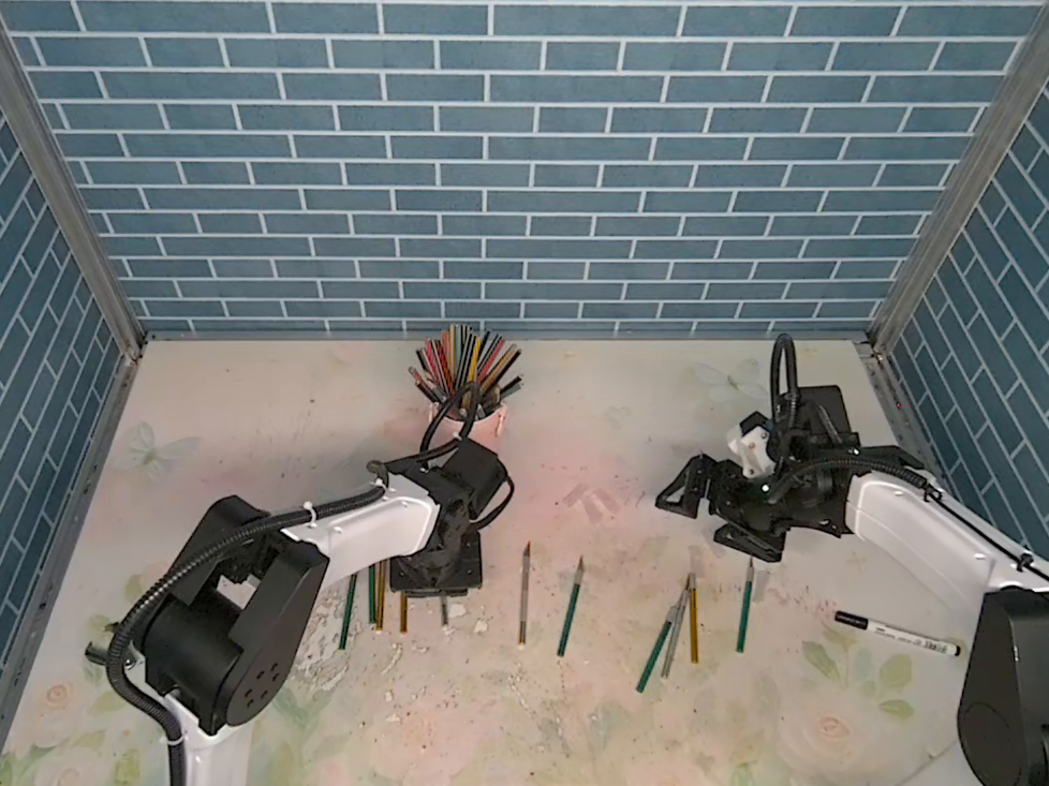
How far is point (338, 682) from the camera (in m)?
0.89
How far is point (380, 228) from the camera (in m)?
1.12
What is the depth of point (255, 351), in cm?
123.2
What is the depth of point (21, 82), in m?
0.93
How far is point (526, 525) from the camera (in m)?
1.02
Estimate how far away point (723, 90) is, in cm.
96.2
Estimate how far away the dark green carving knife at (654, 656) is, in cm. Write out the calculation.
True size ≈ 9.1 cm
Opposite edges: (639, 692), (668, 619)
Apparent size = √((668 − 639)² + (692 − 619)²) = 79 px
Focal length ≈ 790 px
Distance = focal length × true size / apparent size = 790 × 9.1 / 79 = 91.0 cm
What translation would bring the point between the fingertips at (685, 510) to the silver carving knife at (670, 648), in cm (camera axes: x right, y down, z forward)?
-1.9, 15.9, -0.5
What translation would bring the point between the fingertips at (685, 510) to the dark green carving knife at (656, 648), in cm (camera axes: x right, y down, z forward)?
-3.5, 15.8, -0.6
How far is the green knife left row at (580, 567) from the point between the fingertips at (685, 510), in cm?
15.2
